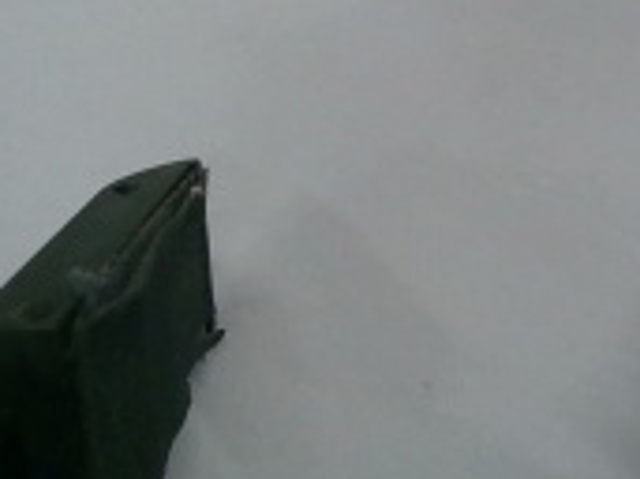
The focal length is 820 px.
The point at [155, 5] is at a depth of 13.8 centimeters.
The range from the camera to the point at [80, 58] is 13.5 centimeters.
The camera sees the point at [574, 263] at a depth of 11.2 centimeters.
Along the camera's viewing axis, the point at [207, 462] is 10.7 centimeters out.
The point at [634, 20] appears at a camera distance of 12.8 centimeters.
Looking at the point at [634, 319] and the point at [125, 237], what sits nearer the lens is the point at [125, 237].
